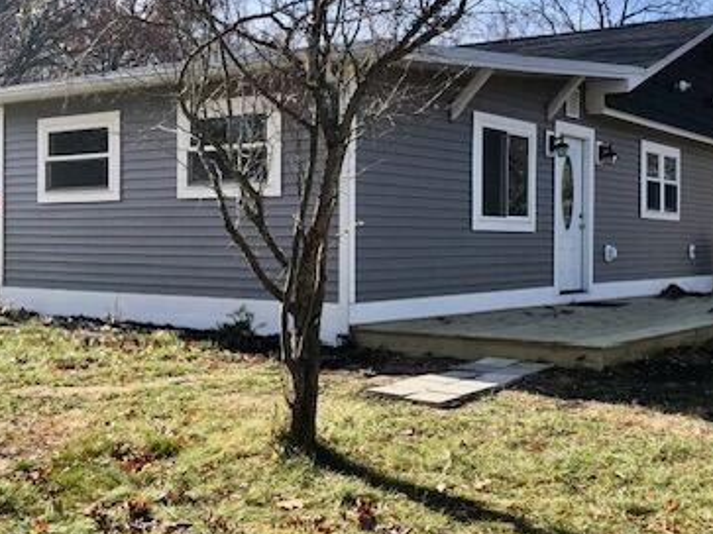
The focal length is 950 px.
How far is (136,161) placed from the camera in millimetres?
9754

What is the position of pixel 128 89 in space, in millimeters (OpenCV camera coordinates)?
(-2300, -1796, 9580)

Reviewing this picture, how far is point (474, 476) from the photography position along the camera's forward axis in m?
4.29

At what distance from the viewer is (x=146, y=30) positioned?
5.16m

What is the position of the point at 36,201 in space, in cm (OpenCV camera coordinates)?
(-365, -75, 1084)

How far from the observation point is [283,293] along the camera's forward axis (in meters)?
4.53

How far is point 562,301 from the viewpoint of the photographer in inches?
436

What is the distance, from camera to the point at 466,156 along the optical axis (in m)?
9.32

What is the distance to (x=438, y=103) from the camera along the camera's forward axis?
8865 mm

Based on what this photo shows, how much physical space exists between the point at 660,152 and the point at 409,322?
22.1 feet

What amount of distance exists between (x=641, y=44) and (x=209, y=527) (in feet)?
34.7

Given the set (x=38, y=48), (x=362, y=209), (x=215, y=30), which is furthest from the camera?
(x=38, y=48)

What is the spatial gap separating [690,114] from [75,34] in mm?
9244

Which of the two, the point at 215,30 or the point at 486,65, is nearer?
the point at 215,30

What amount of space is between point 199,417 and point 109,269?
5235 millimetres

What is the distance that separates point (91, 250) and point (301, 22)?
265 inches

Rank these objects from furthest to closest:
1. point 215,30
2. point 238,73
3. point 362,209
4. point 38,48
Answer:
1. point 38,48
2. point 362,209
3. point 238,73
4. point 215,30

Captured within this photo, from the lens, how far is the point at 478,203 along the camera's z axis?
9495 mm

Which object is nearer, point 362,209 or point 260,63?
point 260,63

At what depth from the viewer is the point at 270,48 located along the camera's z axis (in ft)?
13.8

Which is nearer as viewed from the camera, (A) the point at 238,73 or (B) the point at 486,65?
(A) the point at 238,73

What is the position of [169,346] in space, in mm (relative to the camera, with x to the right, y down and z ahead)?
(-1621, 690, 8244)

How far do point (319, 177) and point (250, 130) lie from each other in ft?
2.27
